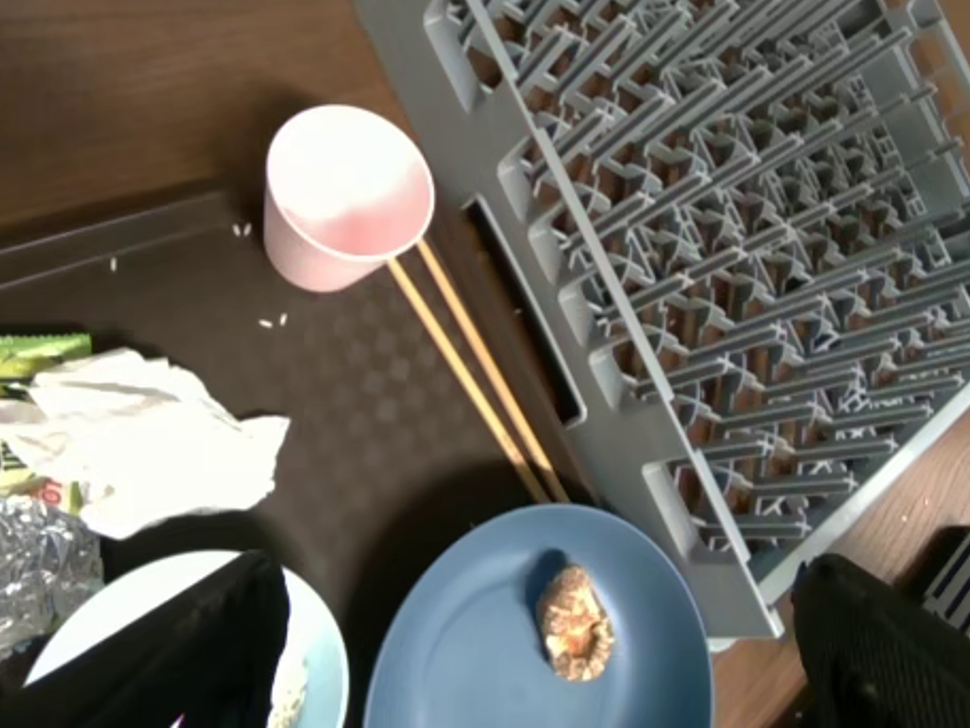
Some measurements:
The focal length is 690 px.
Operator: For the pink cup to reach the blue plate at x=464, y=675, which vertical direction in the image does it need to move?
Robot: down
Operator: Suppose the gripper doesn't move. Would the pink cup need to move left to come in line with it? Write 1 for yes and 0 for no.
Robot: 0
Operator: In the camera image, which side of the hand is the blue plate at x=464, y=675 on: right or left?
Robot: left
